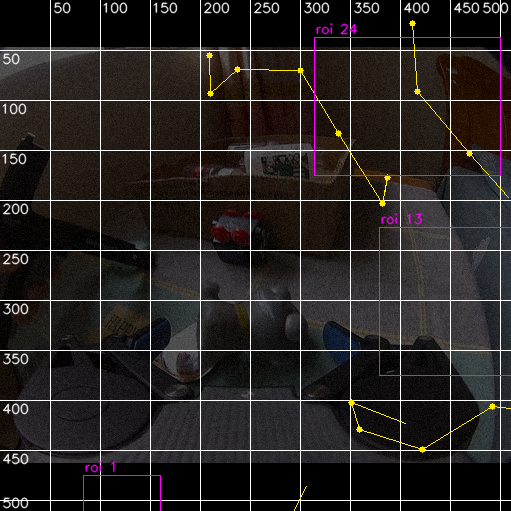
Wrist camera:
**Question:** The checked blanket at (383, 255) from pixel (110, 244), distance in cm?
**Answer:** 25.1

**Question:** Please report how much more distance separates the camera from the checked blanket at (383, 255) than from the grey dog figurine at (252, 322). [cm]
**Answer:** 8.0

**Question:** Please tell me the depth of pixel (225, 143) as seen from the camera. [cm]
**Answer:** 42.9

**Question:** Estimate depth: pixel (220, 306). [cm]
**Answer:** 13.2

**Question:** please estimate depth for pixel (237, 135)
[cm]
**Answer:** 66.6

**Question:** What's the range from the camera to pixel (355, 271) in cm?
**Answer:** 20.2

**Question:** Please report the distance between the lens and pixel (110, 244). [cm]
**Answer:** 16.9

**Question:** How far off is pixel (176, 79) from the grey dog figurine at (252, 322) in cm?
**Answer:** 64.4

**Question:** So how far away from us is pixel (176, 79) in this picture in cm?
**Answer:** 46.2

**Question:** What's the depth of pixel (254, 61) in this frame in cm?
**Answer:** 50.6

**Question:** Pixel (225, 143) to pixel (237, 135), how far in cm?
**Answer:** 29.0

